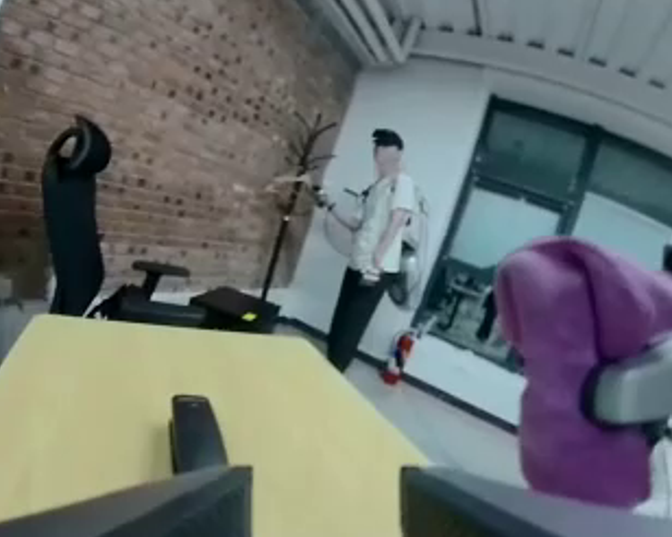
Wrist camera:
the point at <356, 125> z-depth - 2812 mm.
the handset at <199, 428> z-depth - 291 mm.
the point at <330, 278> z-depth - 2907 mm.
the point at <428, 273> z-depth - 2649 mm.
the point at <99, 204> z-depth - 1286 mm.
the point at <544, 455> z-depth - 121 mm.
